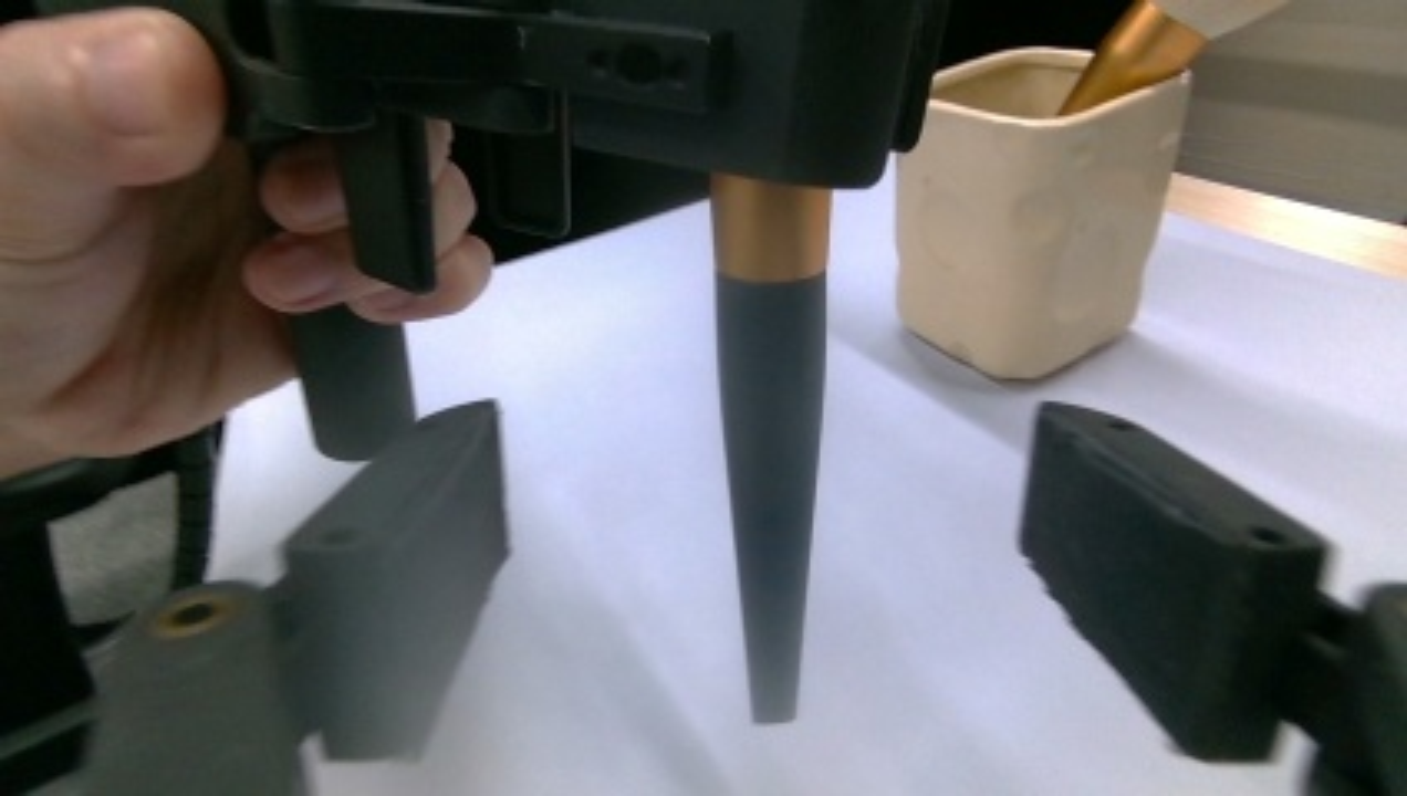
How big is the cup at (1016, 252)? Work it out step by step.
Actual span ≈ 13.3 cm
Edges: (990, 372), (1060, 51)
Span in pixels = √((1060 - 990)² + (372 - 51)²) = 329 px
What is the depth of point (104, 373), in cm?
14.7
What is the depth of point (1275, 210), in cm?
41.9
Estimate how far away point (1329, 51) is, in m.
1.15
